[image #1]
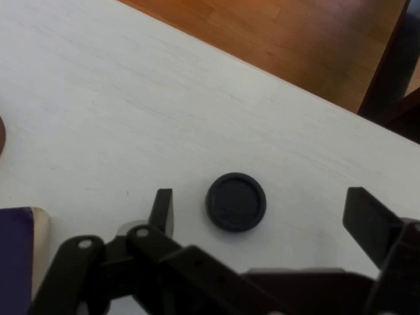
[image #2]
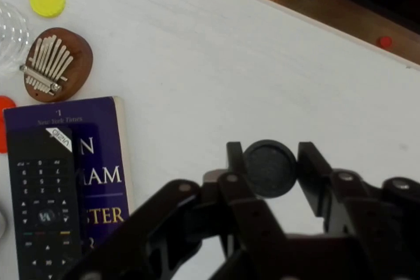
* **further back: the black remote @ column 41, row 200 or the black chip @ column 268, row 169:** The black remote.
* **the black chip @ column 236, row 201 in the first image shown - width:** 0.032 m.
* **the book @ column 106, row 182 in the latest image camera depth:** 0.280 m.
